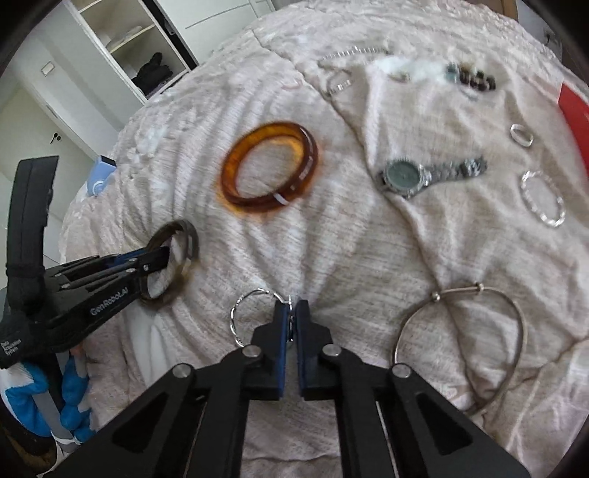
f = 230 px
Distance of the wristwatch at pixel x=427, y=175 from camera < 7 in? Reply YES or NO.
YES
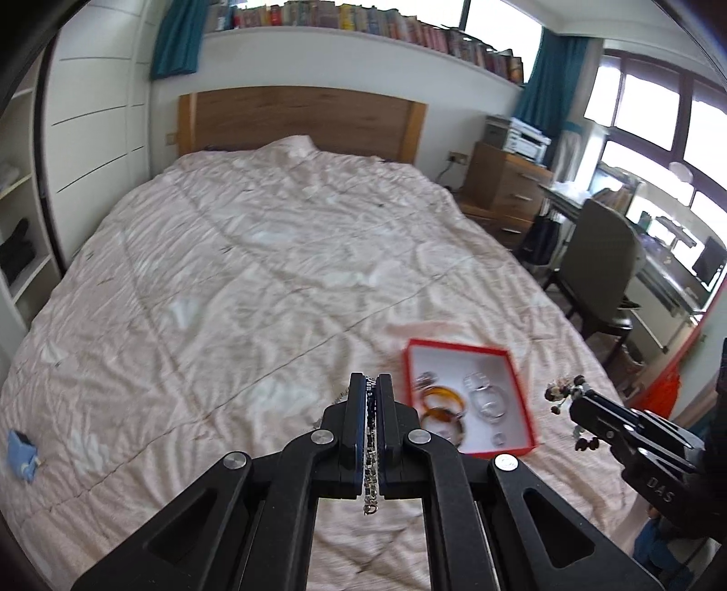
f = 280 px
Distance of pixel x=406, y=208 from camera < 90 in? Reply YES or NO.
YES
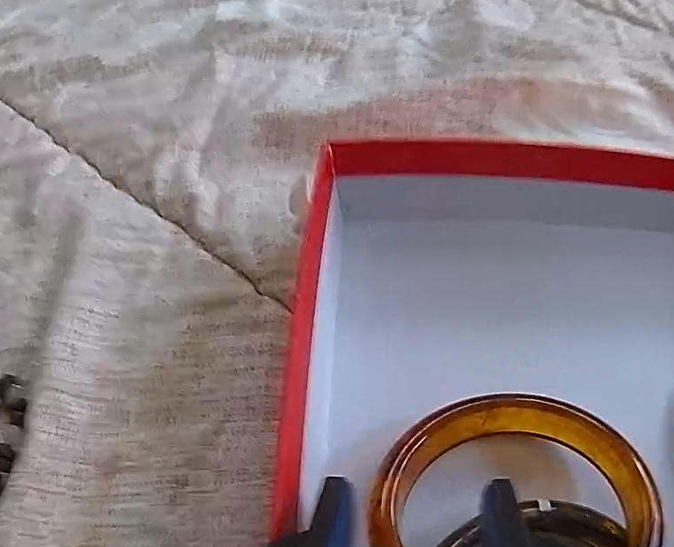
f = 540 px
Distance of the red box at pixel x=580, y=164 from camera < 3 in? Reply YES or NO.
NO
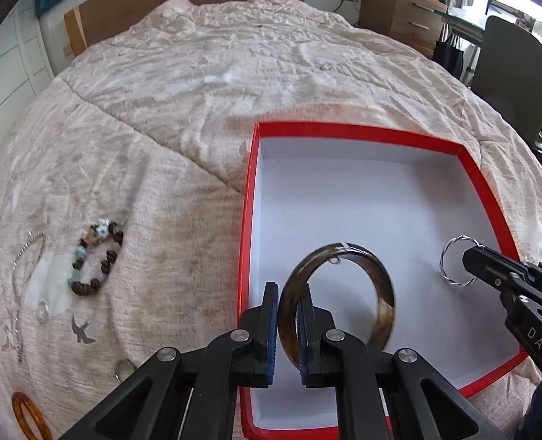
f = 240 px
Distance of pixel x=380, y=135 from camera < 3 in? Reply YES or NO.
NO
